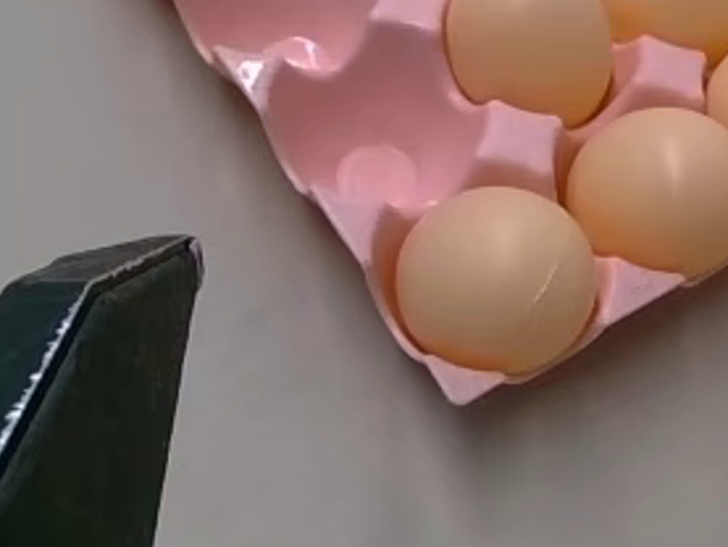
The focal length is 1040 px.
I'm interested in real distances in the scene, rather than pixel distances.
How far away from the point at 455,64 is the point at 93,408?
0.185 m

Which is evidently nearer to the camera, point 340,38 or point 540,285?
point 540,285

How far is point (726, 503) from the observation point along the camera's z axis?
0.210 meters

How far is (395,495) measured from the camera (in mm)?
215

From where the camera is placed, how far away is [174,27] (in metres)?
0.304

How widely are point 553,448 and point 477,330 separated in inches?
1.55

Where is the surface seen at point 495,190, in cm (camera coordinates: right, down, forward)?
(2.8, -1.7, 21.5)

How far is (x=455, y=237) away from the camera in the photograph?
0.211 meters

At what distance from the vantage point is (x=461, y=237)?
0.691 feet

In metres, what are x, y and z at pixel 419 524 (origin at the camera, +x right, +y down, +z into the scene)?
(0.011, 0.050, 0.211)

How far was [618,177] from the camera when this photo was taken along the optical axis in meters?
0.222

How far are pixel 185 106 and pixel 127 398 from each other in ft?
0.700

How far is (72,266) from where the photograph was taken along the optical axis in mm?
85

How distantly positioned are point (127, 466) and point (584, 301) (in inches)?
5.25

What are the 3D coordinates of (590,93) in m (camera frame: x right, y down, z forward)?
(0.053, -0.042, 0.237)

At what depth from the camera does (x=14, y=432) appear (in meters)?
0.064

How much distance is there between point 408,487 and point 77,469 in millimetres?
151

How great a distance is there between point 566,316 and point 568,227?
2.1cm

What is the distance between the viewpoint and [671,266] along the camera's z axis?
0.212 meters
